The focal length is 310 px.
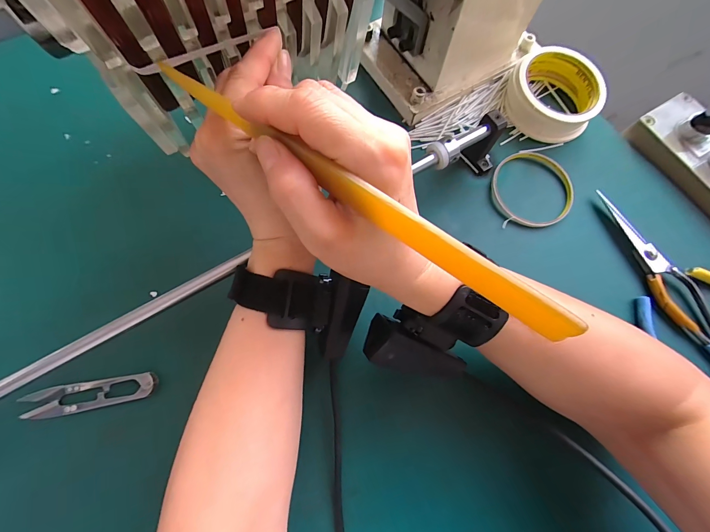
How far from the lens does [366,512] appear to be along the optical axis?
0.832 feet

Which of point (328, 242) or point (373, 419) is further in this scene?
point (373, 419)

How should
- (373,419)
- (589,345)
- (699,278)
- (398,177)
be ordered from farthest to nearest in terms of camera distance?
(699,278)
(373,419)
(589,345)
(398,177)

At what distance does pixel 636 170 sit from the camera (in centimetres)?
34.8

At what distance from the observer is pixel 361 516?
0.250 metres

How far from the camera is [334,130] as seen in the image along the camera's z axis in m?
0.121

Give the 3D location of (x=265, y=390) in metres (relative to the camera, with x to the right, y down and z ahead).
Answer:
(-0.052, 0.072, 0.179)

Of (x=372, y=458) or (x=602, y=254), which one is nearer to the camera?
(x=372, y=458)

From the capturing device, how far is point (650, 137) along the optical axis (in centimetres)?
32.5

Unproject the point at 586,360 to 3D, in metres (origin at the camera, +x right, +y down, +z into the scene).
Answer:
(0.141, 0.057, 0.189)

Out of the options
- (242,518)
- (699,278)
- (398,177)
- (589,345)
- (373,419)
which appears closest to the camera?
(398,177)

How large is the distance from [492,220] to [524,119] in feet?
0.388

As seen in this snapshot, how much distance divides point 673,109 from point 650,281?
0.656 ft

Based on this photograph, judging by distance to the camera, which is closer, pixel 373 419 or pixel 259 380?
pixel 259 380

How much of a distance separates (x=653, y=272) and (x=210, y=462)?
0.391m

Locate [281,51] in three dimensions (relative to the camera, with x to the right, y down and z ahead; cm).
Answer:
(-4.3, -12.5, 18.1)

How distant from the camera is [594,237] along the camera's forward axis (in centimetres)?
31.6

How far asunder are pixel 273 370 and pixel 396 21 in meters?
0.339

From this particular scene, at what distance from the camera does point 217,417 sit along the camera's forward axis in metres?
0.171

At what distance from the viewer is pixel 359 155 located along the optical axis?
123 millimetres

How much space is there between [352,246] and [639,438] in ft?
0.696

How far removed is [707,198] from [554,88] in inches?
7.55

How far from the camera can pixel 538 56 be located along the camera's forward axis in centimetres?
33.1
